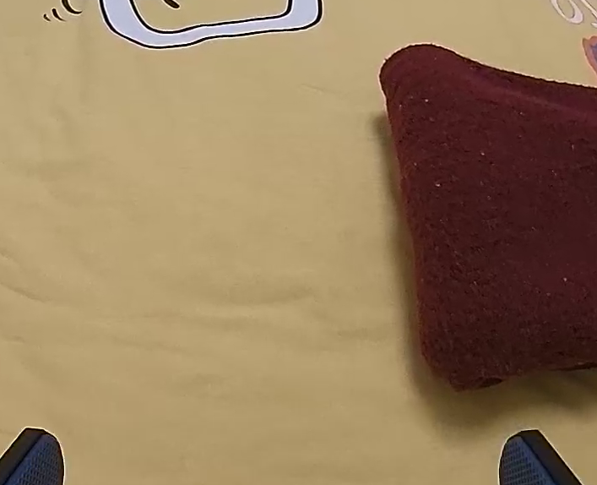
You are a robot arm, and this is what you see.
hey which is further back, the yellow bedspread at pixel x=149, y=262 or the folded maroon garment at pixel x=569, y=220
the yellow bedspread
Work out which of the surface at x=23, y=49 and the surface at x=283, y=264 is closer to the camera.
the surface at x=283, y=264
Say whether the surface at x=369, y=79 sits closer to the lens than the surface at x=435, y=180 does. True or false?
false
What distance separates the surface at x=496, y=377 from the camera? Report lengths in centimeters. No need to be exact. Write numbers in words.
twenty-eight centimetres
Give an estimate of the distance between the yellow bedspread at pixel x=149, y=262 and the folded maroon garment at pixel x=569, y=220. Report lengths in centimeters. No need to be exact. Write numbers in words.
twenty-eight centimetres
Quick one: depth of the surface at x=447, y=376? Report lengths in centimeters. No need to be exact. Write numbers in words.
twenty-eight centimetres
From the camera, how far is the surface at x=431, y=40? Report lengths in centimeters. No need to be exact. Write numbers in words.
fifty centimetres
